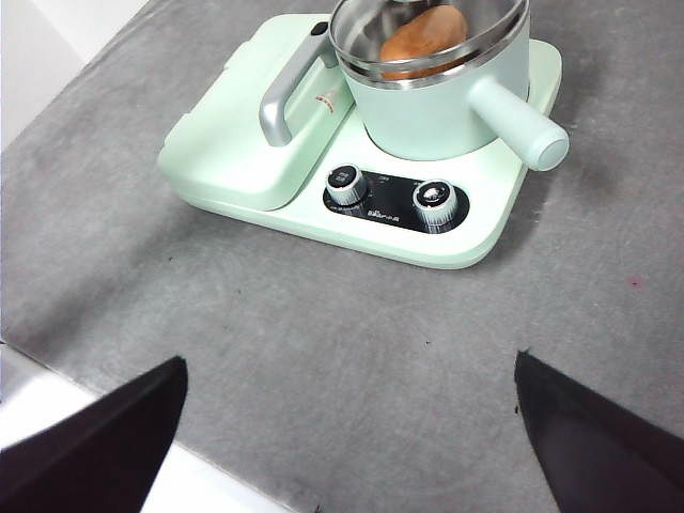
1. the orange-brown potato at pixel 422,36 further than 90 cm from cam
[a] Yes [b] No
b
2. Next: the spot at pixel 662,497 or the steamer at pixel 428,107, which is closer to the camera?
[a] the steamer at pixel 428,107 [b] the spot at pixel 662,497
b
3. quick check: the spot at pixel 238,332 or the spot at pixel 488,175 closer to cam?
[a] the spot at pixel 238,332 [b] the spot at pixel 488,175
b
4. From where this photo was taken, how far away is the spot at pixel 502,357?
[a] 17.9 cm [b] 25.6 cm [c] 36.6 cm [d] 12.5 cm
c
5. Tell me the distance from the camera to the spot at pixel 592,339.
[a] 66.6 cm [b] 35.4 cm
b
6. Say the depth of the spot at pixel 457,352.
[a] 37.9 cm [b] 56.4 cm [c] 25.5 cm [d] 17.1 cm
a
